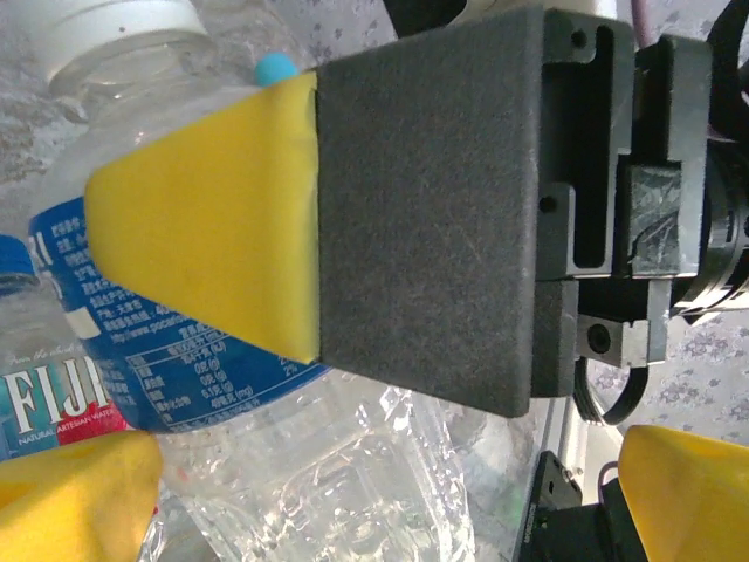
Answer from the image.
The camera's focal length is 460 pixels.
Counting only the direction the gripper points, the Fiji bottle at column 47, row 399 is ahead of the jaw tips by 7.3 centimeters.
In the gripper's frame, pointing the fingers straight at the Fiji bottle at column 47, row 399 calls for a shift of 13.5 centimeters left and 4.9 centimeters down.
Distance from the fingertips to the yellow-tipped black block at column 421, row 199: 5.8 centimeters.
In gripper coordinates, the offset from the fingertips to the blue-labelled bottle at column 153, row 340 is 4.2 centimeters left, 2.6 centimeters up and 0.1 centimeters forward.
